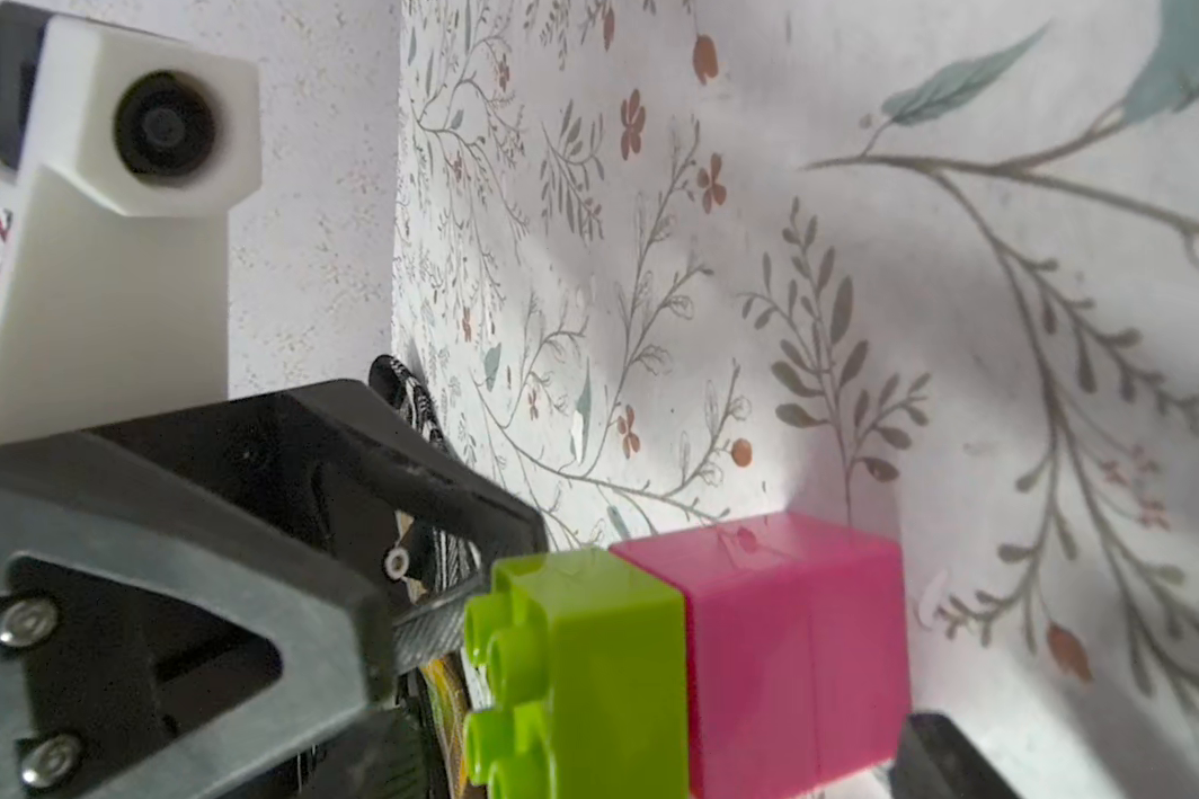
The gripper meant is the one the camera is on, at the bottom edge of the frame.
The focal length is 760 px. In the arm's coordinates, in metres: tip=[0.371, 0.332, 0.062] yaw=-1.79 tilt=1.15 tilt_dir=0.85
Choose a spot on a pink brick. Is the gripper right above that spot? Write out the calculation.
Pink brick: pixel (793, 585)
Spot straight below the gripper: (938, 680)
Gap right in the picture ≈ -0.007 m
Gap up in the picture ≈ 0.015 m
Picture right, in the arm's axes = (cos(yaw), sin(yaw)) = (cos(-1.79), sin(-1.79)) = (-0.217, -0.976)
Picture up, in the arm's axes = (-sin(yaw), cos(yaw)) = (0.976, -0.217)
Move = gap right × picture right + gap up × picture up = -0.007 × (-0.217, -0.976) + 0.015 × (0.976, -0.217) = (0.016, 0.004) m
New position = tip + move = (0.371, 0.332) + (0.016, 0.004) = (0.387, 0.336) m
Distance to move = √(0.016² + 0.004²) = 0.016 m
Lined up (within 0.02 m)? 0.016 < 0.02, so yes
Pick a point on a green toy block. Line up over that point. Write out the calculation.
Green toy block: pixel (576, 628)
Spot straight below the gripper: (938, 680)
Gap right in the picture ≈ -0.008 m
Gap up in the picture ≈ 0.014 m
Picture right, in the arm's axes = (cos(yaw), sin(yaw)) = (cos(-1.79), sin(-1.79)) = (-0.217, -0.976)
Picture up, in the arm's axes = (-sin(yaw), cos(yaw)) = (0.976, -0.217)
Move = gap right × picture right + gap up × picture up = -0.008 × (-0.217, -0.976) + 0.014 × (0.976, -0.217) = (0.015, 0.005) m
New position = tip + move = (0.371, 0.332) + (0.015, 0.005) = (0.386, 0.337) m
Distance to move = √(0.015² + 0.005²) = 0.016 m
Already lined up (within 0.02 m)? 0.016 < 0.02, so yes
